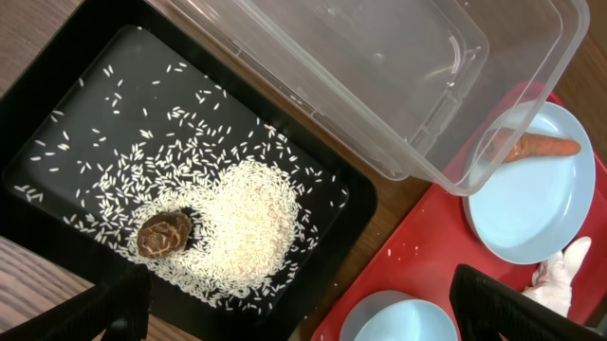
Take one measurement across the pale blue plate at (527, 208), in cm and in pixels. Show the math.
Actual size ≈ 17.8 cm
Edge pixels: (492, 250), (587, 137)
Apparent size = √((587 - 492)² + (250 - 137)²) = 148 px
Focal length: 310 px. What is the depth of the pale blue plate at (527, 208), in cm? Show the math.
Distance from the camera = focal length · actual size / apparent size = 310 · 17.8 / 148 = 37.3 cm
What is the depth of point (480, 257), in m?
0.358
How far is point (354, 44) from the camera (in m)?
0.297
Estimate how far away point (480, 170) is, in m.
0.228
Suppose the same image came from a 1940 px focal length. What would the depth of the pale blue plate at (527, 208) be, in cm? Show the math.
Distance from the camera = focal length · actual size / apparent size = 1940 · 17.8 / 148 = 233.3 cm
